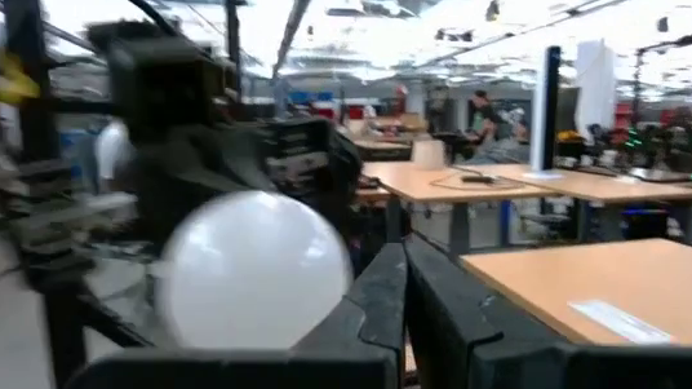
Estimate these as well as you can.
Say whether pixel (1, 281) is located less than 200 centimetres from the camera that shot this. Reply YES or NO.

NO

From where this photo was taken, how far away is pixel (41, 32) (cm)?

47.1 centimetres

how far away is pixel (22, 344) from the camera in this shot
Answer in cm.

211.2 centimetres

Please determine whether pixel (66, 306) is closer to the camera than pixel (261, 171). Reply YES or NO.

NO

